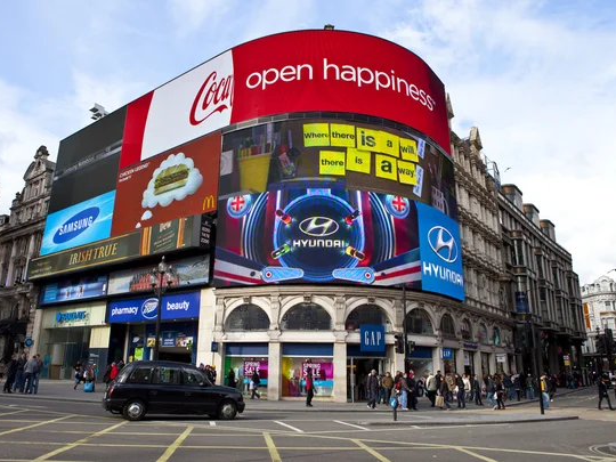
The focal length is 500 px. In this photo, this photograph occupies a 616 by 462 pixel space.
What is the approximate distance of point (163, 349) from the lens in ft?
119

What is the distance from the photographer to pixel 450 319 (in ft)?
114

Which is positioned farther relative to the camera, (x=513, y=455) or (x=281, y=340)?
(x=281, y=340)

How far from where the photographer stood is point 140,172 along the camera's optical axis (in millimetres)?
39636

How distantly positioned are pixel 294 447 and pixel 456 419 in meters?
9.75

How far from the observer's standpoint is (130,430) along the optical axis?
12.5 meters

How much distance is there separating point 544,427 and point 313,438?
868 centimetres

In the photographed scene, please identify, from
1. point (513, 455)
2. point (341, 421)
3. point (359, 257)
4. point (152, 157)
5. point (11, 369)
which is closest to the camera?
point (513, 455)

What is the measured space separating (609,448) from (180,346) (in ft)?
91.6

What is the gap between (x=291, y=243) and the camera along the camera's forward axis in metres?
29.6

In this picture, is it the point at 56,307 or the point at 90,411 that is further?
the point at 56,307

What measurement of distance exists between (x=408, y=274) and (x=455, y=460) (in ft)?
71.3

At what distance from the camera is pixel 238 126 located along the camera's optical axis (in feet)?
111

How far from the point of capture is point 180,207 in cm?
3543

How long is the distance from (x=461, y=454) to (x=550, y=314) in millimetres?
52888

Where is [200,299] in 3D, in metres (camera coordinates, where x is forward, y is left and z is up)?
(32.53, 7.05, -4.47)

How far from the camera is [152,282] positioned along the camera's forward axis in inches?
1384

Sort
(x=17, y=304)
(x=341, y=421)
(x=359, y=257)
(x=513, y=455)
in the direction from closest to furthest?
(x=513, y=455) < (x=341, y=421) < (x=359, y=257) < (x=17, y=304)

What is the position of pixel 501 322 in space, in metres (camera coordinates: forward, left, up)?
(44.73, -17.18, -8.11)

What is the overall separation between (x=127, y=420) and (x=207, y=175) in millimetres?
21784

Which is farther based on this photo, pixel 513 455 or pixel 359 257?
pixel 359 257

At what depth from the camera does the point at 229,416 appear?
53.6ft

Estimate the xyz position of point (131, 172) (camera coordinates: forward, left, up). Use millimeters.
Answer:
(40399, 14351, 4740)
